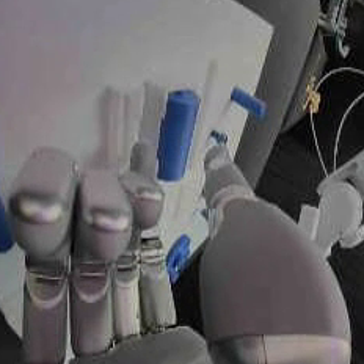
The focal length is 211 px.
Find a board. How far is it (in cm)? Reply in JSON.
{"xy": [10, 35], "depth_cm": 6.3}
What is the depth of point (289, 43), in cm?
33.2
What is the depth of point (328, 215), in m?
0.284
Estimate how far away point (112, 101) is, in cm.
12.5
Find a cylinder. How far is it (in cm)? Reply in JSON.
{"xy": [179, 134], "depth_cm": 15.1}
